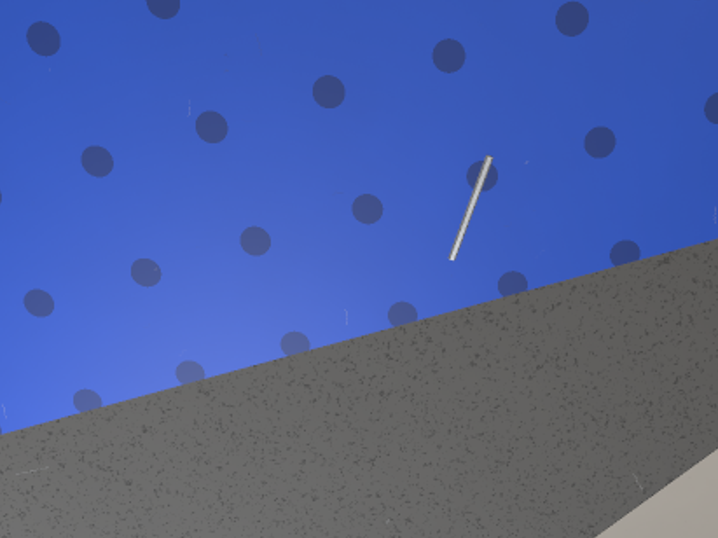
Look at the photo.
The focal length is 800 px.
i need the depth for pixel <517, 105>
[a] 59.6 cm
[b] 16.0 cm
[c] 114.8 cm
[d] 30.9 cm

d

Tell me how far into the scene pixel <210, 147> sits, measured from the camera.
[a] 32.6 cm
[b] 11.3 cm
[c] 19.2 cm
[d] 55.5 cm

a

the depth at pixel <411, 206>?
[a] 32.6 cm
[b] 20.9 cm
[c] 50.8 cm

a

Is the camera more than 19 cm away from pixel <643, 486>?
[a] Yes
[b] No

a

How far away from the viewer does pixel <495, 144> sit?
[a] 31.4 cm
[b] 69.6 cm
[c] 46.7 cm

a

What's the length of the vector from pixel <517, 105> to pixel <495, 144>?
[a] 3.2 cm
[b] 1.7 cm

b

